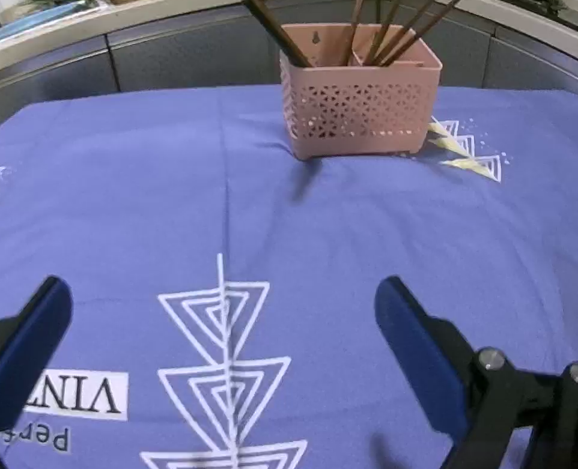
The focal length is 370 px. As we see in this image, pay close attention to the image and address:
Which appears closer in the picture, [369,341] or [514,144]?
[369,341]

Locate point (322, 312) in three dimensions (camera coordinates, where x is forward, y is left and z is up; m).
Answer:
(0.271, -0.026, -0.058)

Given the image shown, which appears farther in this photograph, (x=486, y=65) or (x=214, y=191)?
(x=486, y=65)

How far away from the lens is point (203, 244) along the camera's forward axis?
12.15 inches

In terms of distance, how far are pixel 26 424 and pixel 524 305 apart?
1.295ft

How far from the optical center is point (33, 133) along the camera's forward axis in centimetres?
43.5

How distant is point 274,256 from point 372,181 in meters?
0.134

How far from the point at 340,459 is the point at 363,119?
0.305m

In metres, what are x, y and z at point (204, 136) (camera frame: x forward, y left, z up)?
(0.417, 0.098, 0.116)

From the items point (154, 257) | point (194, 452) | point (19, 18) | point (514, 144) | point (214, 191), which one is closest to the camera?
point (194, 452)

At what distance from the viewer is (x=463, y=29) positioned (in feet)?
2.381

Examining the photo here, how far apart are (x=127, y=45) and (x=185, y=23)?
13.7cm

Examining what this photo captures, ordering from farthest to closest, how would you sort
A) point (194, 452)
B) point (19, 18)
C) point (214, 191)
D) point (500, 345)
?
point (19, 18) > point (214, 191) > point (500, 345) > point (194, 452)

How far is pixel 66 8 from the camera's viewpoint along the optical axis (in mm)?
620

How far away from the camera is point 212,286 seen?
0.281 metres

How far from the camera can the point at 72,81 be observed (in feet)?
2.032

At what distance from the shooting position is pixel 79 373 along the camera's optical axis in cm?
22.3

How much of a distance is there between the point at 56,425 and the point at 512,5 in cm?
103.6

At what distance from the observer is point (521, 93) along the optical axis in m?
0.549

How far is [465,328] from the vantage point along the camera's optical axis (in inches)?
10.21

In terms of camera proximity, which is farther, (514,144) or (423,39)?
(423,39)

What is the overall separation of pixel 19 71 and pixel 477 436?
824mm

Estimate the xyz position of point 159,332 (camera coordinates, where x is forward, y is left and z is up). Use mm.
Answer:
(253, 91, -74)
